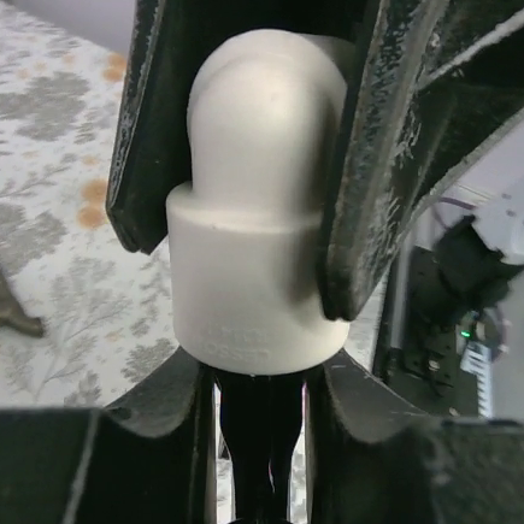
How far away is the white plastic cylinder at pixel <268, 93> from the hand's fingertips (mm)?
The gap is 88 mm.
